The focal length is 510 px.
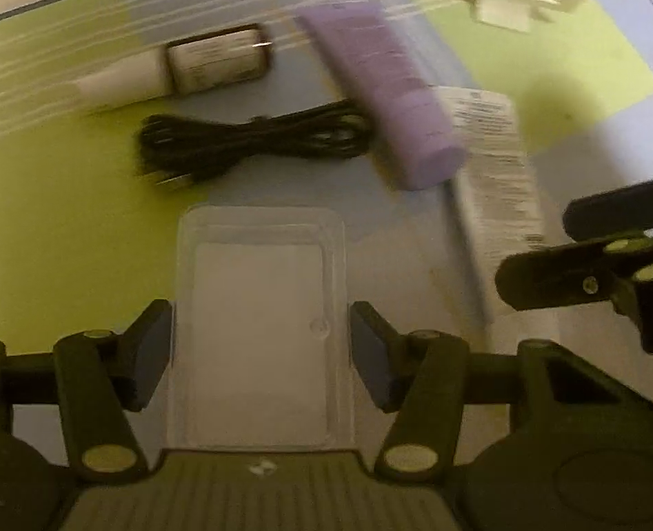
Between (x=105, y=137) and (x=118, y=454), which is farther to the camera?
(x=105, y=137)

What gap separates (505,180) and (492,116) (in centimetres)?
3.6

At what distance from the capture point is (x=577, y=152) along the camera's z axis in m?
0.242

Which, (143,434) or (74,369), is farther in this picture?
(143,434)

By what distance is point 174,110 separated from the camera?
20.6 cm

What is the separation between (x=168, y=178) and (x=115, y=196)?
0.076 feet

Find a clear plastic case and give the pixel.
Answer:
(261,301)

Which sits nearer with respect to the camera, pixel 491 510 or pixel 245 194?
pixel 491 510

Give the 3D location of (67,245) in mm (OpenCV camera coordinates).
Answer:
(-99, -5, 181)

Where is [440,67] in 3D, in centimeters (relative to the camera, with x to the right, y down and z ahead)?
(5.9, -9.7, 24.1)

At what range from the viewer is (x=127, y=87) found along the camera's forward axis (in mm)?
190

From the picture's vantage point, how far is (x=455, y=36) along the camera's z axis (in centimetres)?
25.0

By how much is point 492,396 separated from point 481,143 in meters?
0.154

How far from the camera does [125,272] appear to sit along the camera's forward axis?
0.600 feet

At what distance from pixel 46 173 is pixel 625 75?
0.329m

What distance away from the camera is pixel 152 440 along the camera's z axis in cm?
16.1

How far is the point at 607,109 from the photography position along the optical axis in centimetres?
25.6

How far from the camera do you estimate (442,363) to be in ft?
0.308
